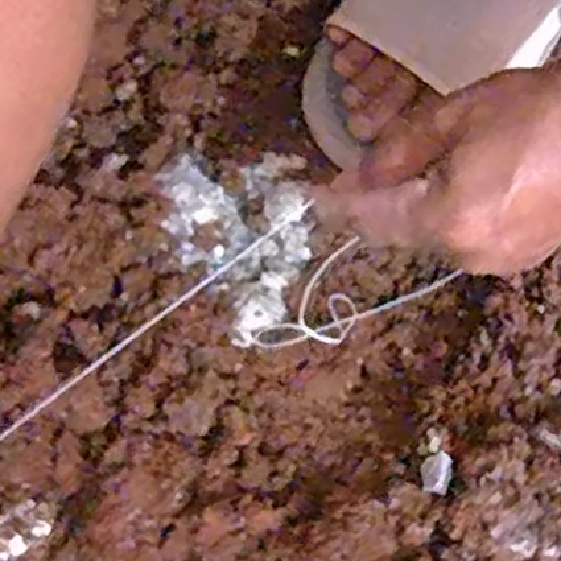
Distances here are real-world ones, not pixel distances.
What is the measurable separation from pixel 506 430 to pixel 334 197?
12.4cm

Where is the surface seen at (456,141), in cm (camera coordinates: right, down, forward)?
(6.4, -5.1, 32.4)

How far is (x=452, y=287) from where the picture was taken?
1.406 feet

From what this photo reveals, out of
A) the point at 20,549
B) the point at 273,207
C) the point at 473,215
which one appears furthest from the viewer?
the point at 273,207

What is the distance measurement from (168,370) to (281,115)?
6.22 inches

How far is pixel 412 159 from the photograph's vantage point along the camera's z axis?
33.9 centimetres

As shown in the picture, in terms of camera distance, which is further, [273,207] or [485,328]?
[273,207]

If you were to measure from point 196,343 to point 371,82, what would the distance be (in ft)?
0.551

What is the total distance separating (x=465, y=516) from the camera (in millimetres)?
351

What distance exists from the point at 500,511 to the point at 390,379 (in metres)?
0.089

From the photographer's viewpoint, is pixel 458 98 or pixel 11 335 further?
pixel 11 335

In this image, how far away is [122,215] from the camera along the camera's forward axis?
442 millimetres

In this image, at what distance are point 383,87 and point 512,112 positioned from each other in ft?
0.509

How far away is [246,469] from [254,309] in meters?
0.084

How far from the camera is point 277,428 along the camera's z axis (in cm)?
40.2

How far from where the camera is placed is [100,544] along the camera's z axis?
0.372m

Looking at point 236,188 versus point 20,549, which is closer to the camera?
point 20,549

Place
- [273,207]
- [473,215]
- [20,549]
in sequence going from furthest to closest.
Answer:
[273,207] > [20,549] > [473,215]

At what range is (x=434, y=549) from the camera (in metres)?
0.354

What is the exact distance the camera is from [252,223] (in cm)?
45.6

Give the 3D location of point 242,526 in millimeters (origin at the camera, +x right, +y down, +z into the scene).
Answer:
(-17, 110, 380)

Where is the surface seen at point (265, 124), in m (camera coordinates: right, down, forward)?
(-0.008, -0.084, 0.476)

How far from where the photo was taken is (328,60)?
48.2cm
